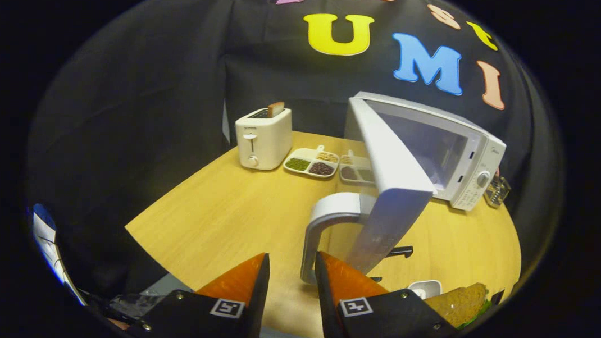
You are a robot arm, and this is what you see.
The actual distance between the wooden table near (221,220) and the small white dish near (427,287) is close to 0.444 metres.
The actual distance between point (196,242) and the white divided tray near (312,162) is close to 0.420 metres.
The actual distance between the white toaster near (263,138) and point (323,96) is close to 0.481 metres.
The actual distance between point (317,190) and point (337,108) is close to 0.531 metres.
The actual distance between point (274,126) and point (159,241) is close to 0.436 metres.
Point (317,190) is at a depth of 0.469 metres.
In camera coordinates, the small white dish near (427,287) has a depth of 0.190 metres.
